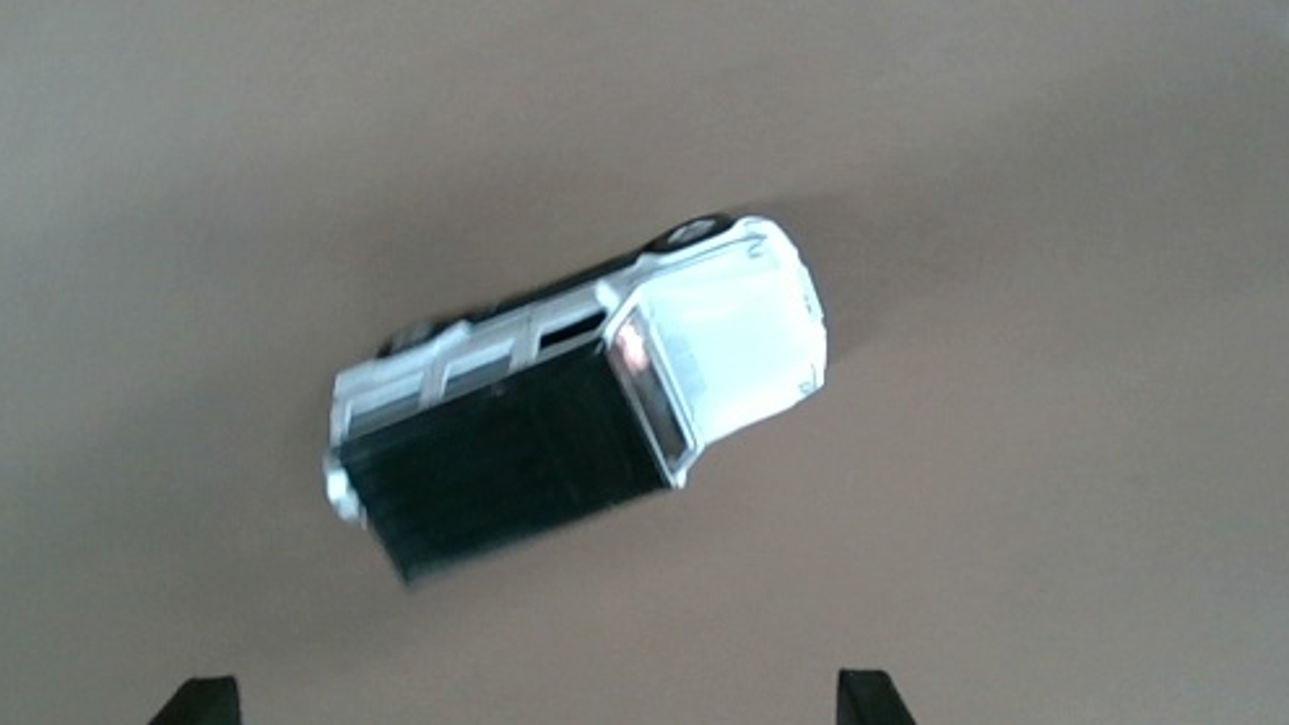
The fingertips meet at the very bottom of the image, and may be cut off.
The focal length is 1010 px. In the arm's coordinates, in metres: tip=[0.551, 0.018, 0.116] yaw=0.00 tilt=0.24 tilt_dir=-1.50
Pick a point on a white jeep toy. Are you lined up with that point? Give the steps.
White jeep toy: pixel (578, 396)
Spot straight below the gripper: (558, 461)
Error right in the image ≈ 0.005 m
Error up in the image ≈ 0.017 m
Image right, in the arm's axes = (cos(yaw), sin(yaw)) = (cos(0.00), sin(0.00)) = (1.000, 0.000)
Image up, in the arm's axes = (-sin(yaw), cos(yaw)) = (0.000, 1.000)
Move = error right · image right + error up · image up = 0.005 · (1.000, 0.000) + 0.017 · (0.000, 1.000) = (0.005, 0.017) m
New position = tip + move = (0.551, 0.018) + (0.005, 0.017) = (0.556, 0.035) m
Distance to move = √(0.005² + 0.017²) = 0.018 m
Lined up (within 0.02 m)? 0.018 < 0.02, so yes
